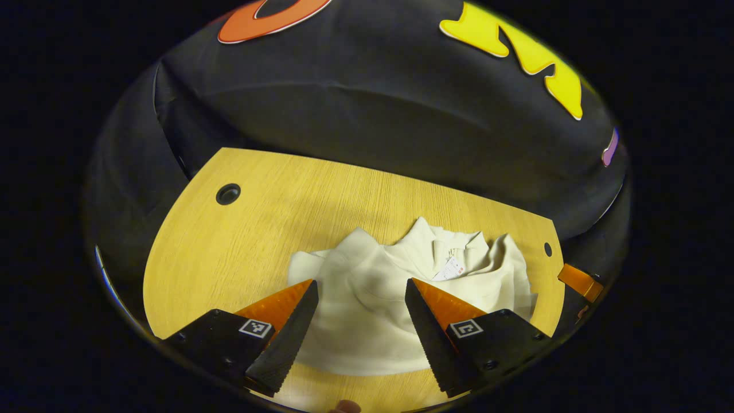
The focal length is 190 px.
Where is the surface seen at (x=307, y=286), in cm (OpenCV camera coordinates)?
(-4.7, 6.8, 12.9)

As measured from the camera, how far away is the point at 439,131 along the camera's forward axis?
0.274m

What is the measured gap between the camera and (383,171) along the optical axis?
1.250 ft

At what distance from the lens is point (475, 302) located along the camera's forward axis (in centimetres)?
23.2

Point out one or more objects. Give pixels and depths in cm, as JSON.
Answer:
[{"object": "cream garment", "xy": [367, 304], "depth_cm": 21.8}, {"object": "wooden table", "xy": [241, 241], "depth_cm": 23.9}, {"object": "paper tag", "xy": [449, 268], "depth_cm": 27.6}]

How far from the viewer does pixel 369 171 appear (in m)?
0.373

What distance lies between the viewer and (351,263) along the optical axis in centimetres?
24.6

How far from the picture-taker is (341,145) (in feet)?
1.103

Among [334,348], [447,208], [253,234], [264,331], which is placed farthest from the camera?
[447,208]

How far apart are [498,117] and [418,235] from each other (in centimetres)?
28.6

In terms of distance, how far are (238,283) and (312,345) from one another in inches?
5.63

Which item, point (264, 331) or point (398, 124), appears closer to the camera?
point (264, 331)

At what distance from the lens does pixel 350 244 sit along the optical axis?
0.261m

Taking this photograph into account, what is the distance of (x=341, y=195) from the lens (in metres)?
0.324

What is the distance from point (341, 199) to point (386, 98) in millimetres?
212

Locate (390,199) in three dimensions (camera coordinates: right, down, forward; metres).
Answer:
(0.046, -0.025, 0.336)

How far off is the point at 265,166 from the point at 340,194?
185 millimetres
